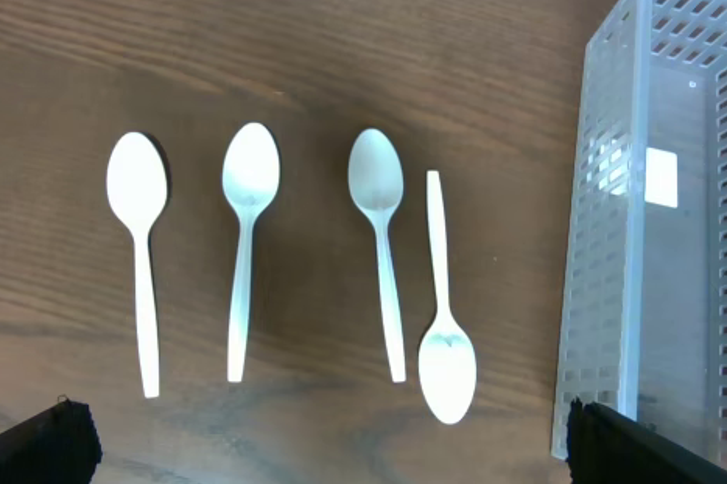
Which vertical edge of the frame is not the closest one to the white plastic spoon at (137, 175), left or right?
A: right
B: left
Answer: A
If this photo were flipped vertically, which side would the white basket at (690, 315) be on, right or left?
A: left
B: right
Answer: B
